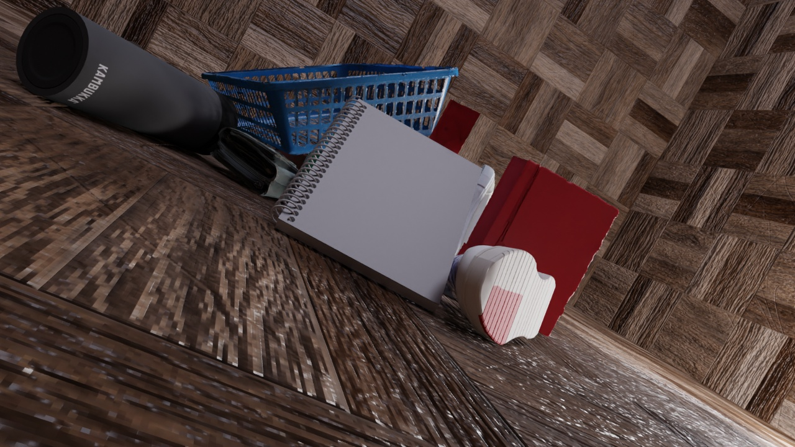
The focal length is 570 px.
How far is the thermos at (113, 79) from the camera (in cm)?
61.7
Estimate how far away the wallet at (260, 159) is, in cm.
72.3
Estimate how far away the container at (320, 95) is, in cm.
81.1
